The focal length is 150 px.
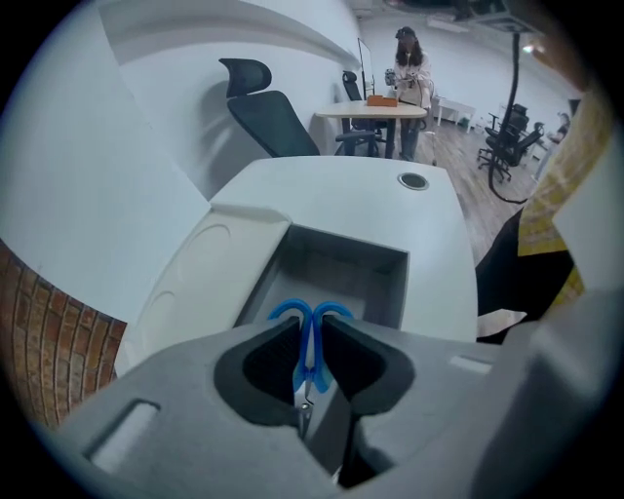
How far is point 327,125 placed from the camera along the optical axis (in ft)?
4.556

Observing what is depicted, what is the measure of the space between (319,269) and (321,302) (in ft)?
0.135

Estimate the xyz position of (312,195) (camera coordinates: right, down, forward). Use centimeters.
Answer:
(0.2, -10.3, 28.5)

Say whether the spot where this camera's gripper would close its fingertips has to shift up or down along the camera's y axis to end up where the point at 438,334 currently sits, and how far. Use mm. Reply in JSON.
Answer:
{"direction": "down", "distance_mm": 43}

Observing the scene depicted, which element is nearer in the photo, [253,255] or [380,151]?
[253,255]

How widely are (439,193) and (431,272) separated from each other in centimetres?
17.8

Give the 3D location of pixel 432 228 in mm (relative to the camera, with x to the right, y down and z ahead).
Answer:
(185, -28, 187)

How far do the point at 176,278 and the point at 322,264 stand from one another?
0.184 meters

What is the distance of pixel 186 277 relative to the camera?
0.139m

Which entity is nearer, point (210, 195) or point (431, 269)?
point (431, 269)

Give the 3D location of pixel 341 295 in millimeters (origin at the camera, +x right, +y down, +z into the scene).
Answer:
(34, 56, 161)

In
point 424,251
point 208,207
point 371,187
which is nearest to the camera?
point 424,251

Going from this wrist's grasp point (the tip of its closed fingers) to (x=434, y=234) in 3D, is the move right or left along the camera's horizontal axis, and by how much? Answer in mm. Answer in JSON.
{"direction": "right", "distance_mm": 175}

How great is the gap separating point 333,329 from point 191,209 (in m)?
0.469

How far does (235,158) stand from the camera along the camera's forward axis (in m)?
0.605

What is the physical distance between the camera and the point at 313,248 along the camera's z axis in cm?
18.0

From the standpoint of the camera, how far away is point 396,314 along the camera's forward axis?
4.10 inches

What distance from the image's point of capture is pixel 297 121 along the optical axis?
2.302 ft

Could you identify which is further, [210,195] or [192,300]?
[210,195]

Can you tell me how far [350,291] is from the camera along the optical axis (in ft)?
0.527

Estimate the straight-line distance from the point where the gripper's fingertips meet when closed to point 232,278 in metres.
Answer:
0.088

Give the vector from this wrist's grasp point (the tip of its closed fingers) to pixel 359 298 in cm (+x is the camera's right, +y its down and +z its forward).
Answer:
(4.5, 0.4, 4.5)

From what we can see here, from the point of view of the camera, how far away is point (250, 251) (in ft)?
0.460

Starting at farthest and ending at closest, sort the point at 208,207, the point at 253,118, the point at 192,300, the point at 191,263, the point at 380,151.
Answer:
1. the point at 380,151
2. the point at 253,118
3. the point at 208,207
4. the point at 191,263
5. the point at 192,300

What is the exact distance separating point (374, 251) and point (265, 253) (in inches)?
4.16

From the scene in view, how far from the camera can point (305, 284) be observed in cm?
17.7

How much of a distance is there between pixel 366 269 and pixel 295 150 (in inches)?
28.70
